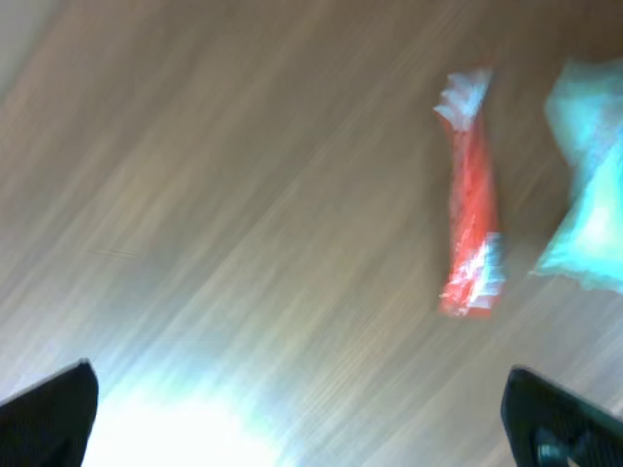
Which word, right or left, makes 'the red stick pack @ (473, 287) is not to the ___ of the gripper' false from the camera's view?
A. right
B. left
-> A.
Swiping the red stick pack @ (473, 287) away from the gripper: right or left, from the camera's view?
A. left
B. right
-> B.
